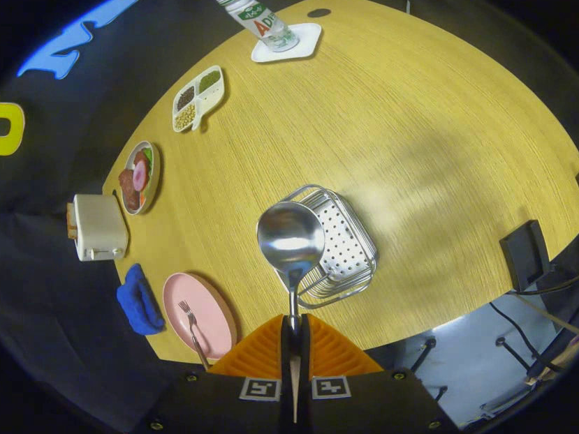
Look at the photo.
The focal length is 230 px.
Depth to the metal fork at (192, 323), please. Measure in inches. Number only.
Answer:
15.3
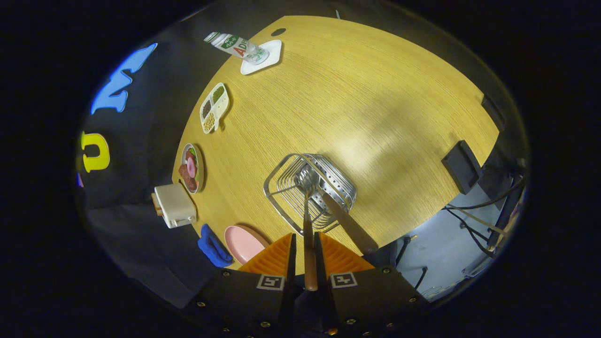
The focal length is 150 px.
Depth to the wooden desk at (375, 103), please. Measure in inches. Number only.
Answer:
8.2
